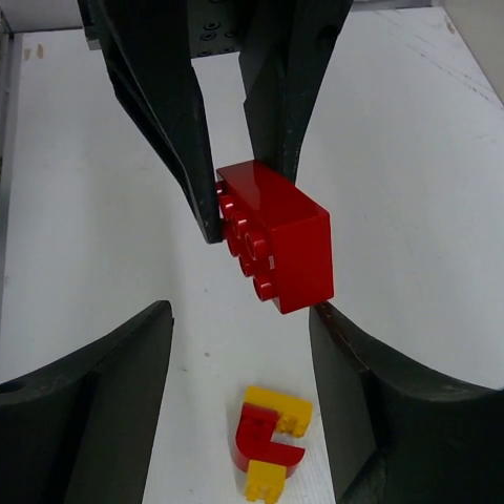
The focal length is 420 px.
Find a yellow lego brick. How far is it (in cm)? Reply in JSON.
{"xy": [266, 478], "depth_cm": 34.4}
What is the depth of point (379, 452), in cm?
6.7
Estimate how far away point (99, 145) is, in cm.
53.8
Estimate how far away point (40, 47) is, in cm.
61.3
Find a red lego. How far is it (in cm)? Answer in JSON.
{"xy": [277, 231], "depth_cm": 12.2}
